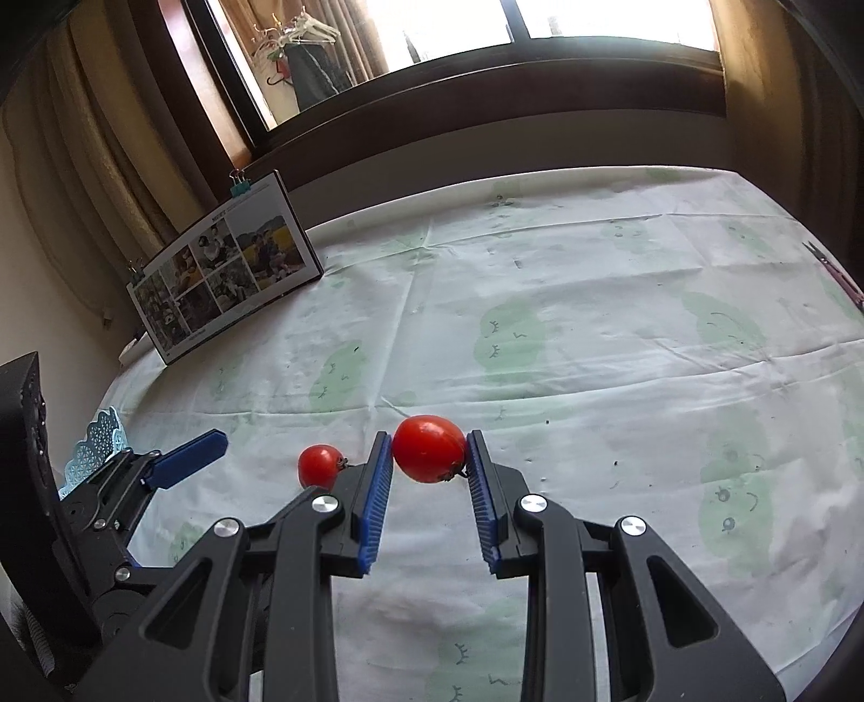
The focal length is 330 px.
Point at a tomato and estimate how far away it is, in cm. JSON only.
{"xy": [427, 442], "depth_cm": 11.4}
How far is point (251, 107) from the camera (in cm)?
61.0
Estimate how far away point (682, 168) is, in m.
0.290
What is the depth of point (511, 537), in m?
0.070
